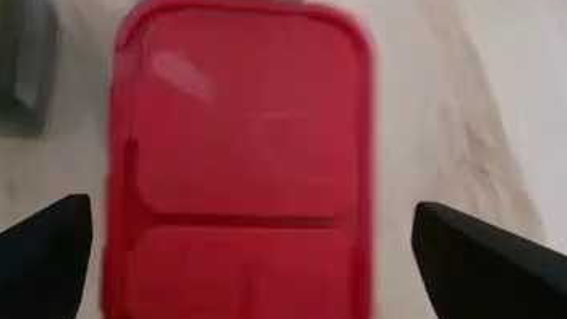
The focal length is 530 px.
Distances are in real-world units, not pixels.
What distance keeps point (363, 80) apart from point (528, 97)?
0.13 metres

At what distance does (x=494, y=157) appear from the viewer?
0.20m

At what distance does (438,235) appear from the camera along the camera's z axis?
0.338 ft

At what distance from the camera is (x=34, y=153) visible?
0.15 meters

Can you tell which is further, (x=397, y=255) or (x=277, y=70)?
(x=397, y=255)

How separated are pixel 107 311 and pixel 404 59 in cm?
14.1

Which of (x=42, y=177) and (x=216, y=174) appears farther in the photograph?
(x=42, y=177)

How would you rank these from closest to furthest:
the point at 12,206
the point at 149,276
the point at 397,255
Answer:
the point at 149,276 → the point at 12,206 → the point at 397,255

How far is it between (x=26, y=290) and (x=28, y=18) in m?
0.06

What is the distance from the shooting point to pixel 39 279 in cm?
7.7

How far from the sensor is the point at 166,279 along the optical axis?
86mm

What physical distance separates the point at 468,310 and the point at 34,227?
7.4cm

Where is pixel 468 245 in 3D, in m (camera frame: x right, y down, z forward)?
(0.030, 0.014, 0.094)

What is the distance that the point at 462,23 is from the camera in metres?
0.20

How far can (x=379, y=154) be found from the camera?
0.19m

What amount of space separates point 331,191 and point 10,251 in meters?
0.05

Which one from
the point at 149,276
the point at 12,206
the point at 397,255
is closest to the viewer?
the point at 149,276

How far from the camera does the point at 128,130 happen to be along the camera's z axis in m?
0.08

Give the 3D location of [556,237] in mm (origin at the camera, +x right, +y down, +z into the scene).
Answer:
(96, 27, 204)

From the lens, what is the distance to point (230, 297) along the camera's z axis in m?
0.09

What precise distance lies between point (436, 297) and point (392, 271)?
83 mm

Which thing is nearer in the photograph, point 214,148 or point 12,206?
point 214,148

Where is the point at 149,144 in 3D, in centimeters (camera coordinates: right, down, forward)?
(-2.2, -0.2, 8.5)
